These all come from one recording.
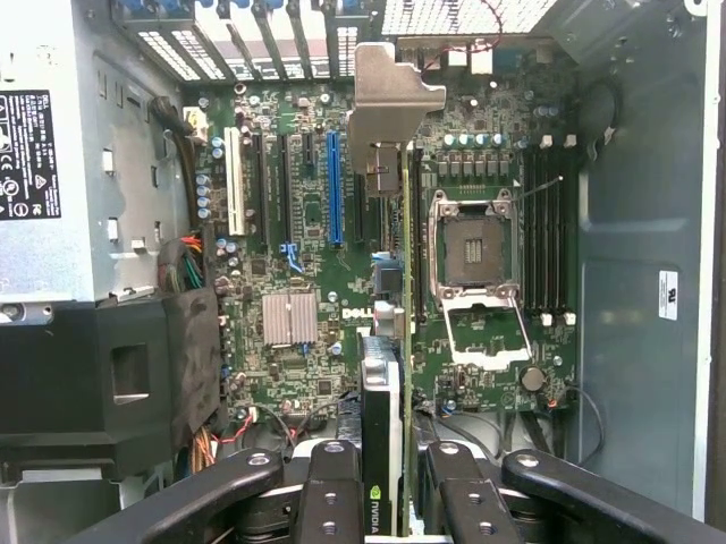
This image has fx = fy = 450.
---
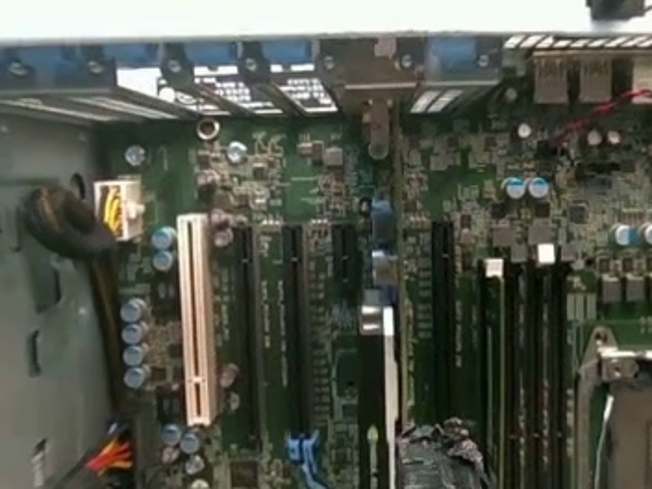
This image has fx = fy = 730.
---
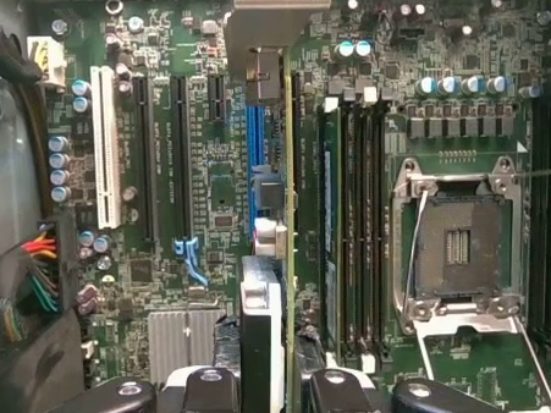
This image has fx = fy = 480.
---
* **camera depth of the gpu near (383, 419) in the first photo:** 5.0 inches
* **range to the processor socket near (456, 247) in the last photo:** 11.3 inches
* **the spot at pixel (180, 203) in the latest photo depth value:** 10.5 inches
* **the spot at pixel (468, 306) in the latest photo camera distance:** 11.3 inches
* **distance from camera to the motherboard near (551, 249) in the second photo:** 11.1 inches
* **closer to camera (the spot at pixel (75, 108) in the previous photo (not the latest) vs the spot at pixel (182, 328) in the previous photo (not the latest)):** The spot at pixel (75, 108) in the previous photo (not the latest)
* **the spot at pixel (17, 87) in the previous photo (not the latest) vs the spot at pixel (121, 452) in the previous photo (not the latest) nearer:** The spot at pixel (17, 87) in the previous photo (not the latest)
